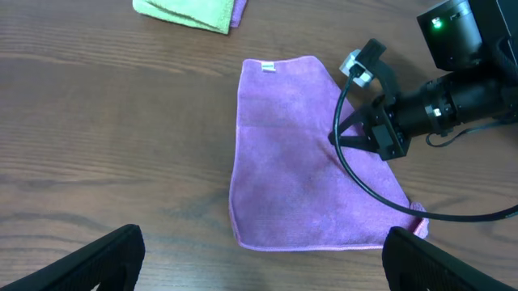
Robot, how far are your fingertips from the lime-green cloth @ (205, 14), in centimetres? 41.6 centimetres from the fingertips.
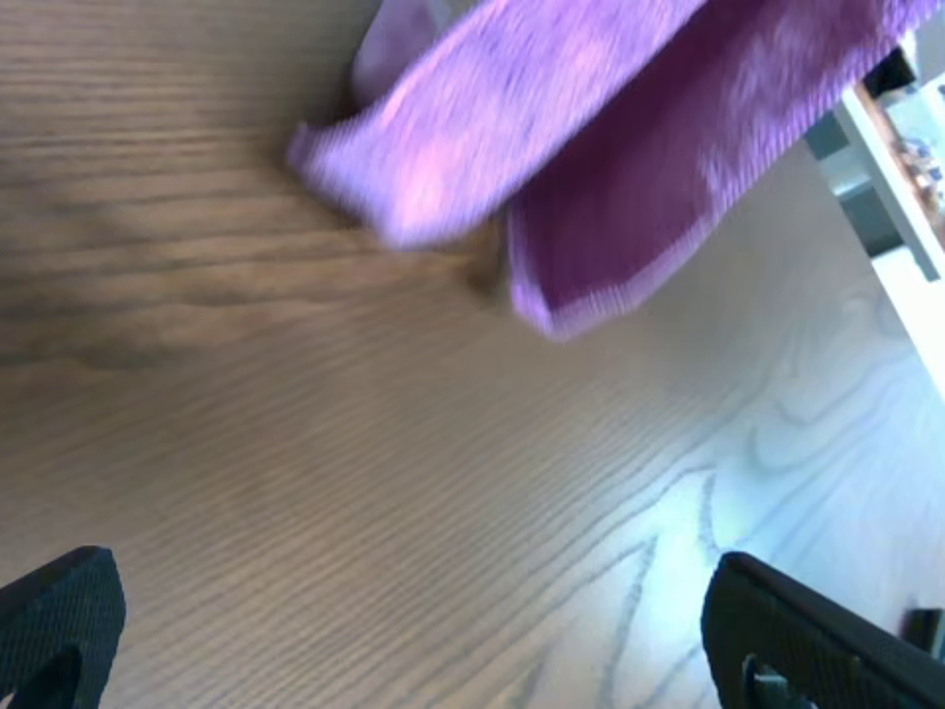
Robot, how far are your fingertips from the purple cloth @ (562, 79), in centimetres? 19.1 centimetres from the fingertips.
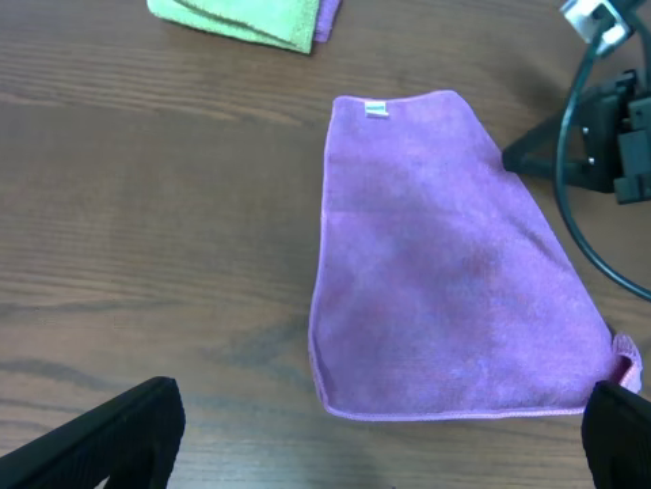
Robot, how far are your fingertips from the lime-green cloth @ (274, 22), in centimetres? 41.7 centimetres from the fingertips.
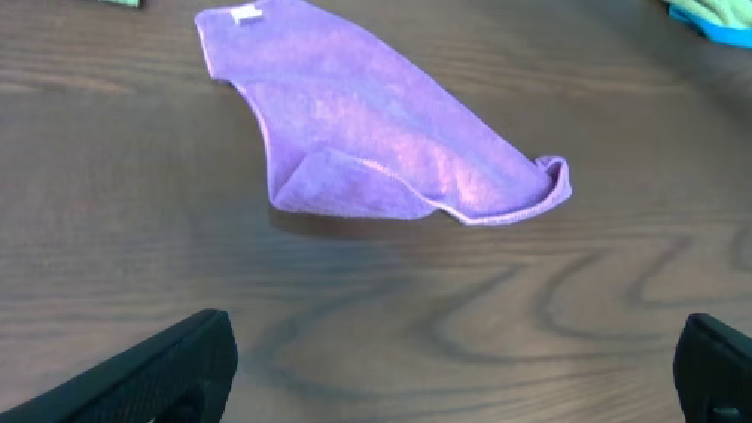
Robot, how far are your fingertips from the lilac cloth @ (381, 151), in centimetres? 30.1 centimetres from the fingertips.
